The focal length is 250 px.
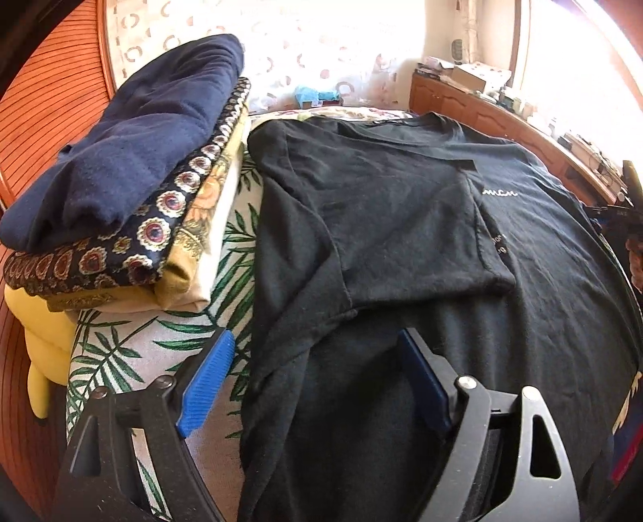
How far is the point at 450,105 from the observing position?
135.0cm

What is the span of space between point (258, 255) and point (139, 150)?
0.092 m

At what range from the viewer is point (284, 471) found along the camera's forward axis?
81mm

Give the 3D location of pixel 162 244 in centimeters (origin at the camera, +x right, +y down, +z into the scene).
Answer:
(-6.6, -1.1, 9.3)

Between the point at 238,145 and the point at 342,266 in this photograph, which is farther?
the point at 238,145

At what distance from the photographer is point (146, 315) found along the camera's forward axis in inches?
5.05

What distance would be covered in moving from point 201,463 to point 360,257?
14.4 centimetres

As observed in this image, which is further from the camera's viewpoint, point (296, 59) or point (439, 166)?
point (296, 59)

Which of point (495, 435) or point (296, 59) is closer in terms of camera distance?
point (495, 435)

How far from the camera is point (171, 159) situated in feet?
0.347

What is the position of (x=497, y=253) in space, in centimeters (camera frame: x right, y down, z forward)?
(14.1, -1.3, 15.5)

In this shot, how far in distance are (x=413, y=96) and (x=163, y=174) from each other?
2.394 meters

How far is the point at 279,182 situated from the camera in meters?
0.187

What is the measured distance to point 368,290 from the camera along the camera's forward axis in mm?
134

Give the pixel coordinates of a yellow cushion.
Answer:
(40, 349)

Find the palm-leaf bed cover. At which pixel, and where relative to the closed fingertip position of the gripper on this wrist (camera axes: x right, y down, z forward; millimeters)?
(120, 353), offset (-118, 16, -20)

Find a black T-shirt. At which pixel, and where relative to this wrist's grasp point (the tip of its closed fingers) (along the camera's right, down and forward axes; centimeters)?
[402,221], offset (6.3, -7.0, 3.8)

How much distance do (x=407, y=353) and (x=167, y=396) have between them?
9.5 cm

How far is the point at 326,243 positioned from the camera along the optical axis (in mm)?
152

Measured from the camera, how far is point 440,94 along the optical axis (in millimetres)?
1400
